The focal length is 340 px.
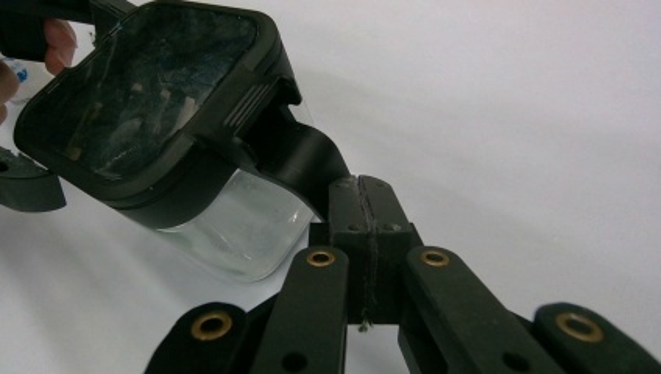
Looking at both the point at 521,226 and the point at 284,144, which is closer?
the point at 284,144

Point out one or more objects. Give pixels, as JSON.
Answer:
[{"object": "container", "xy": [234, 226]}]

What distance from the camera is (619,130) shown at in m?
0.150

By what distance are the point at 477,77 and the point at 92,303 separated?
236 millimetres

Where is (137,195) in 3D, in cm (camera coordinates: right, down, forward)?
(-4.9, 0.2, 8.7)

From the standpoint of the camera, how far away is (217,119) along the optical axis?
90mm

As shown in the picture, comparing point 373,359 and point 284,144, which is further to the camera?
point 373,359

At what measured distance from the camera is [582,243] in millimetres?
130

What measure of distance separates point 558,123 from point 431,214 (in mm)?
76

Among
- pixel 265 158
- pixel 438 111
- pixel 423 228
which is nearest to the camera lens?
pixel 265 158

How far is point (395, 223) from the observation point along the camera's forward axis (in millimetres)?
77

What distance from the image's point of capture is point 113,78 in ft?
0.364

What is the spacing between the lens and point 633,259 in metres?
0.123

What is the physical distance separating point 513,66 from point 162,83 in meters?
0.176

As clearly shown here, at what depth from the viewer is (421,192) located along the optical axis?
15.8 centimetres

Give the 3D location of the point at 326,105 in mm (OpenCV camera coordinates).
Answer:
(-2, -49, 204)

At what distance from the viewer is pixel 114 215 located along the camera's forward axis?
0.200 m

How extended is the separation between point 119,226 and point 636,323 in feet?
0.786
